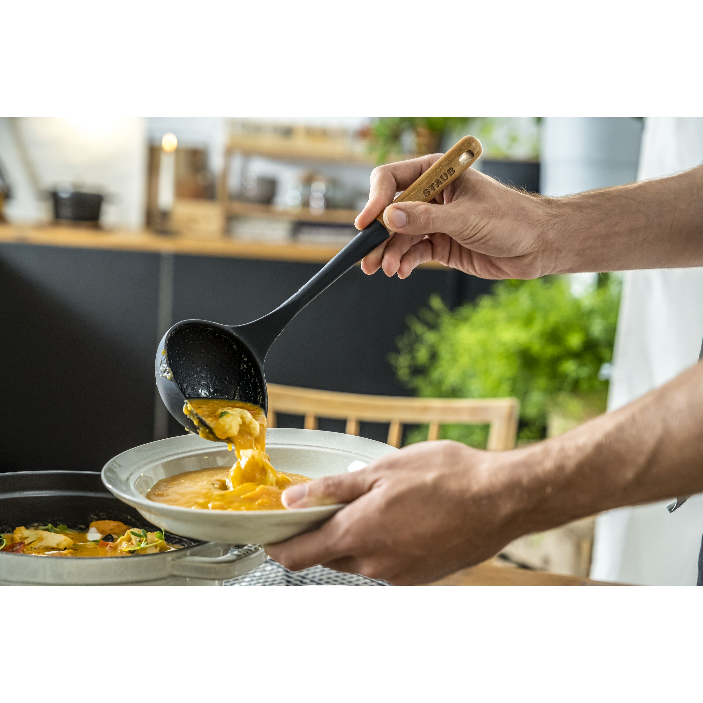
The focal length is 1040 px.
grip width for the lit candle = 4.4 cm
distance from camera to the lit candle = 285.1 cm
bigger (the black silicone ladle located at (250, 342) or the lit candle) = the black silicone ladle
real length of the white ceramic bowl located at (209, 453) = 21.4 cm
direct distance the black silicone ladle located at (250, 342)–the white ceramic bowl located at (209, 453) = 9.6 cm
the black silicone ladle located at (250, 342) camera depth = 82.1 cm
